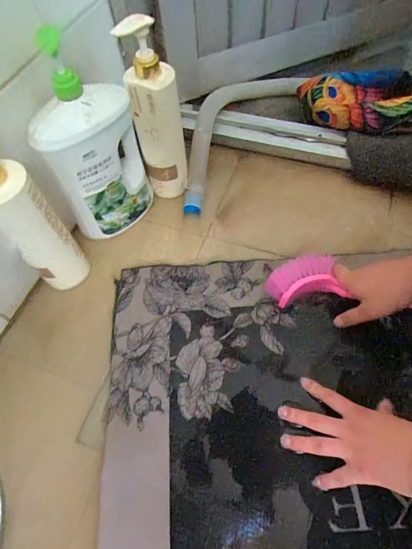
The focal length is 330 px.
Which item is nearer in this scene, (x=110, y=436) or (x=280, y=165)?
(x=110, y=436)

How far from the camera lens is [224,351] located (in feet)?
1.537

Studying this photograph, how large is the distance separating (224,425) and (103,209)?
37.7cm

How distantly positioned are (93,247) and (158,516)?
411 millimetres

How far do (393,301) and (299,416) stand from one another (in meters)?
0.187

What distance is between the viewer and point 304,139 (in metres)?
0.641

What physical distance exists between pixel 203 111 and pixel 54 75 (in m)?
0.367

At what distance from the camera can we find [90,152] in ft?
1.444

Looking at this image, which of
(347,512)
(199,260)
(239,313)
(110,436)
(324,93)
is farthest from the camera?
(324,93)

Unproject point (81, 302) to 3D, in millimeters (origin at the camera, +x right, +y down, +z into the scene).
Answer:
(-205, 47, 537)

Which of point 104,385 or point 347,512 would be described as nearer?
point 347,512

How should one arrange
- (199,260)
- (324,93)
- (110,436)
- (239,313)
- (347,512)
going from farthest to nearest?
(324,93) → (199,260) → (239,313) → (110,436) → (347,512)

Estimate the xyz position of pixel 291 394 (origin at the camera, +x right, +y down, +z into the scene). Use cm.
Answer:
(11.6, 16.1, 43.7)

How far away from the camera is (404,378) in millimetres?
463

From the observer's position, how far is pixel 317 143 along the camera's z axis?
2.074ft

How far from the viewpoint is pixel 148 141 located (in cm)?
53.6

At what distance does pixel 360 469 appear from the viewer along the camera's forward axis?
356mm

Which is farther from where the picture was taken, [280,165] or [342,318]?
[280,165]

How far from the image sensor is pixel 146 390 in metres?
0.452

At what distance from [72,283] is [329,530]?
1.589 ft

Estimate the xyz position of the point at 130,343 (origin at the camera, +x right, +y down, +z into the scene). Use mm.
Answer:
(-112, 103, 483)

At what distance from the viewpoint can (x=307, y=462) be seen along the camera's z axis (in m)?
0.398

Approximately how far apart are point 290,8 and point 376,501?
2.682ft
